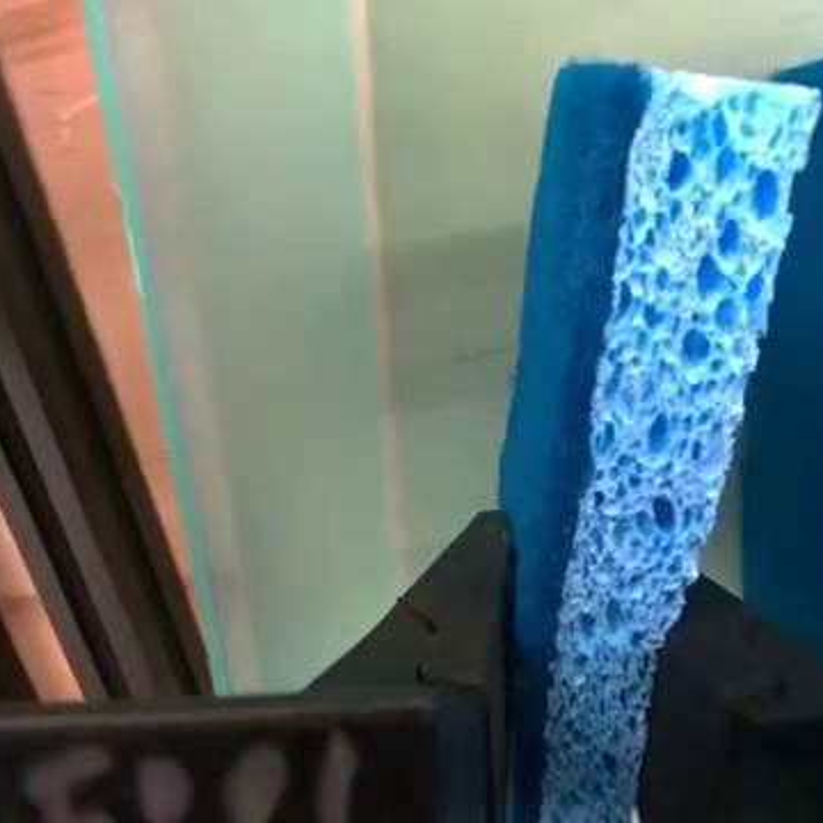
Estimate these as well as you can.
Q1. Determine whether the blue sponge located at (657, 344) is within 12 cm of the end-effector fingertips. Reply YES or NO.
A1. YES

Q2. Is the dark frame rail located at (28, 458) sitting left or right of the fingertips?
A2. left

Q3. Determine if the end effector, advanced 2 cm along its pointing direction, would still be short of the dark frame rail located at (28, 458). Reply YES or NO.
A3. YES

